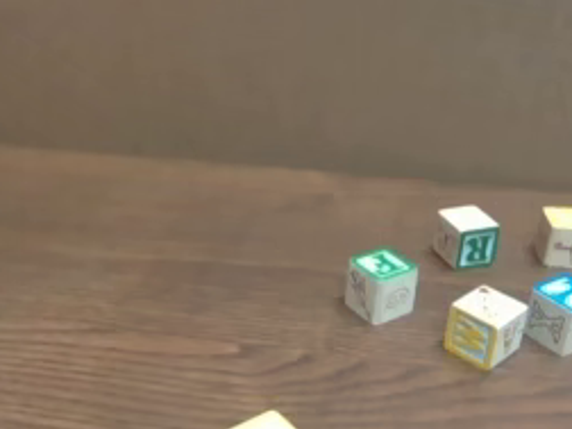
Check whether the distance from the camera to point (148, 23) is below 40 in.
Yes.
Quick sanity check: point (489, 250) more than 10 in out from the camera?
Yes.
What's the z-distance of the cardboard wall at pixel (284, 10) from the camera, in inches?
Around 23.5 in.
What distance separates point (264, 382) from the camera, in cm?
Around 37.7 cm.
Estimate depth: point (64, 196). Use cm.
Around 57.1 cm.
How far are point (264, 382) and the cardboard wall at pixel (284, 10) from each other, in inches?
Around 13.1 in.
